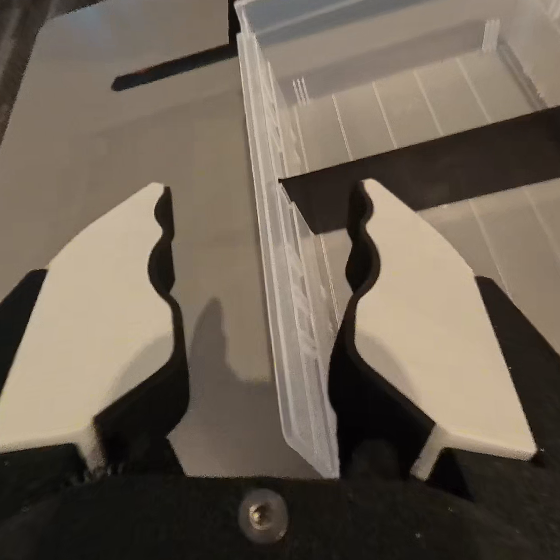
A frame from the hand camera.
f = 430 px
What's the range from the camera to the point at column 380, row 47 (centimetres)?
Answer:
32.0 cm, roughly.
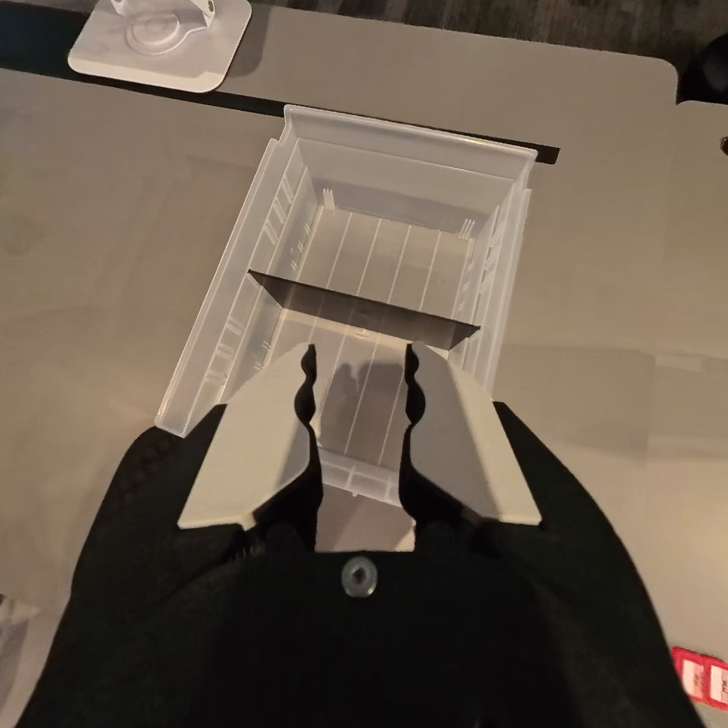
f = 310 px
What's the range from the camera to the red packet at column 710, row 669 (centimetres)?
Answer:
27.0 cm, roughly.
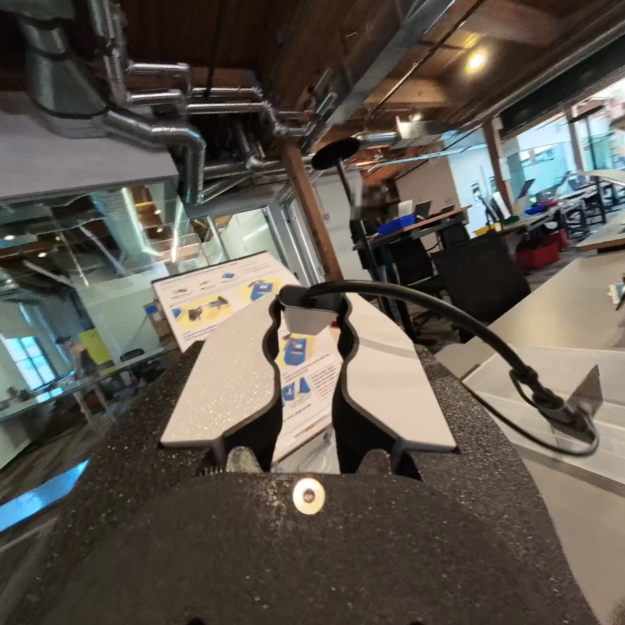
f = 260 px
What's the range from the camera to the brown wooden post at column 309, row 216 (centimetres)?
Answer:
321.3 cm, roughly.
